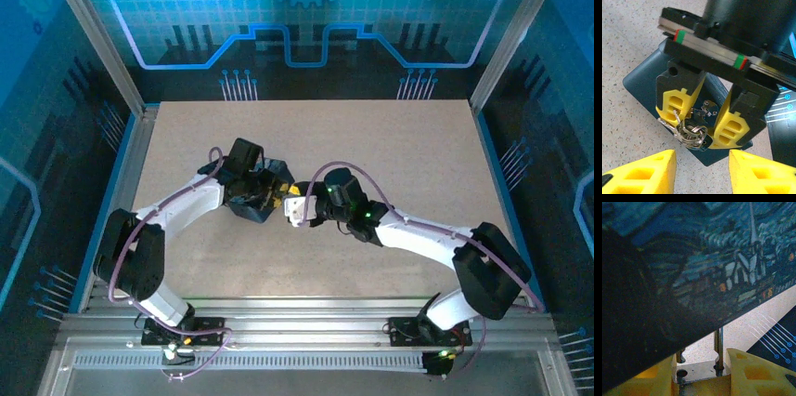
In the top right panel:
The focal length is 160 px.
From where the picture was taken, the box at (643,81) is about 17.5 centimeters away.
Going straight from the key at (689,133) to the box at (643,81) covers 8.6 centimeters.
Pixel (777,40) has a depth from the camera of 8.4 centimeters.
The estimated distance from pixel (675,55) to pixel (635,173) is 6.4 centimeters.
